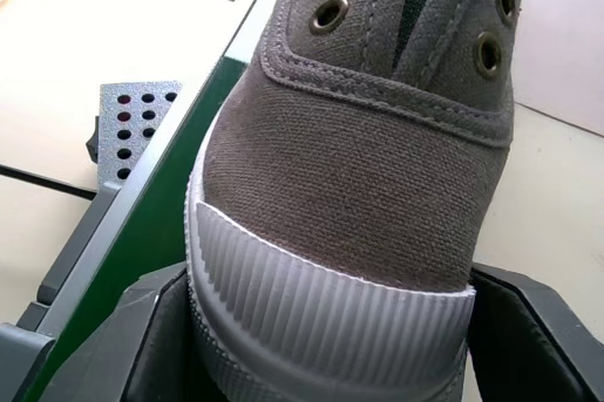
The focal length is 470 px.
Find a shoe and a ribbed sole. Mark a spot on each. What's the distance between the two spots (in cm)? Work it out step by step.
Shoe: at (351, 162), depth: about 7.4 cm
Ribbed sole: at (338, 361), depth: about 7.3 cm
Difference in the image plane: about 3.2 cm
Depth difference = 7.4 - 7.3 = 0.1 cm
Distance = sqrt(difference in the image plane^2 + depth difference^2) = sqrt(3.2^2 + 0.1^2) = 3.2 cm
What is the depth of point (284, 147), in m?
0.08
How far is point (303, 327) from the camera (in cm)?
7.3
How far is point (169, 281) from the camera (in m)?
0.09
